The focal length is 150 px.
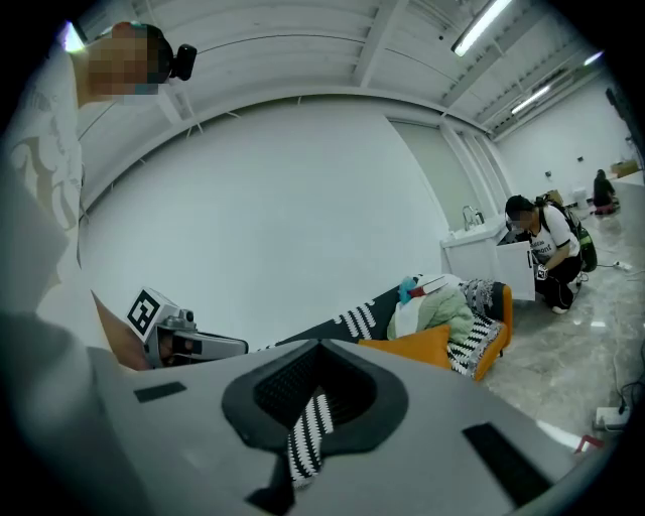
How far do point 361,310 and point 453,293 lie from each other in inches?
21.82

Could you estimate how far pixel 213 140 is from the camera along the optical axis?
0.967 metres

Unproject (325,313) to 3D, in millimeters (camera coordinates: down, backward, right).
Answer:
(355, -977, 5)

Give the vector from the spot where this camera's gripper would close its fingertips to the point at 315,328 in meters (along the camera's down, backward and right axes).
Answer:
(0.381, -0.823, -0.046)

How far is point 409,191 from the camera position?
48.29 inches

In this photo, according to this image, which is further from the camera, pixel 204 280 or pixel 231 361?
pixel 204 280

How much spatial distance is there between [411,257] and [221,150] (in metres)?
1.830

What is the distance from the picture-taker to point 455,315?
607 mm

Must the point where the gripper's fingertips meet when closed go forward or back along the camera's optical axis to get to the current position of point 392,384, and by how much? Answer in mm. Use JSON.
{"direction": "back", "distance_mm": 57}

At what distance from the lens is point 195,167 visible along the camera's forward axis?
0.918 meters

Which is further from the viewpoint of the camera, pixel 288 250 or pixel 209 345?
pixel 288 250

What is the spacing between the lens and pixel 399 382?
0.050 m

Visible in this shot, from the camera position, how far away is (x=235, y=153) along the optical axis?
99.2cm

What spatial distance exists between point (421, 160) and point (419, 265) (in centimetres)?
146.1

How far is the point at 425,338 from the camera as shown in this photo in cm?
54.6

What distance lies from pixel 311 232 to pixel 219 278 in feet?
2.285

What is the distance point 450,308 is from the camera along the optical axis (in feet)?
2.007

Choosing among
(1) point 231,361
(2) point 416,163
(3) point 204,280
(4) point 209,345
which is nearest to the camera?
(1) point 231,361

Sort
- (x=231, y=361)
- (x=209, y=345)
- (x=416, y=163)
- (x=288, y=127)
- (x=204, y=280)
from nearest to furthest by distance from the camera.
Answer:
(x=231, y=361), (x=209, y=345), (x=204, y=280), (x=288, y=127), (x=416, y=163)

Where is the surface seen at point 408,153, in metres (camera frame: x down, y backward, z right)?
(-1.140, -1.305, 0.900)

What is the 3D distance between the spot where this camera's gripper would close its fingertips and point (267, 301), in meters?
0.915

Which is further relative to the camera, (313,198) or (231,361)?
(313,198)

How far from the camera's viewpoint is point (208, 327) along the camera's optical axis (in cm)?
83.0

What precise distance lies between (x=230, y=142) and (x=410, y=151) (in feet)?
5.866

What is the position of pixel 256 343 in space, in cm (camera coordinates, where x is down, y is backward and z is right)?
(54.1, -87.8, -44.3)

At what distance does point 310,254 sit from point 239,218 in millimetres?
559

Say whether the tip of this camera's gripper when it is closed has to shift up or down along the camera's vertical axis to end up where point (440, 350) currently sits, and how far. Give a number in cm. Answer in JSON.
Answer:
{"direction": "down", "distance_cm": 29.5}
